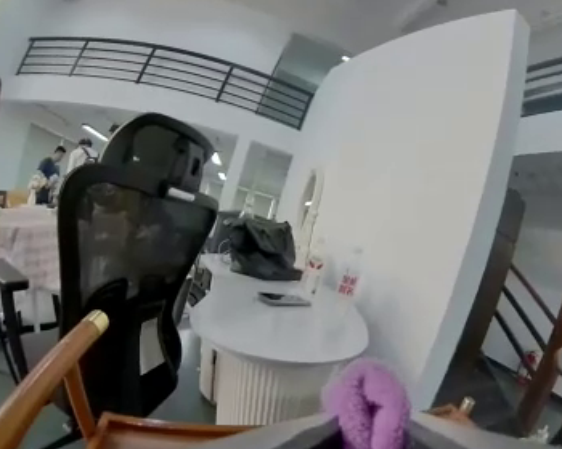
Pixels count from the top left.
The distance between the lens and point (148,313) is 65.7 cm.
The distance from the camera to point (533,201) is 199.1 cm.
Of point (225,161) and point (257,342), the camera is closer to point (257,342).
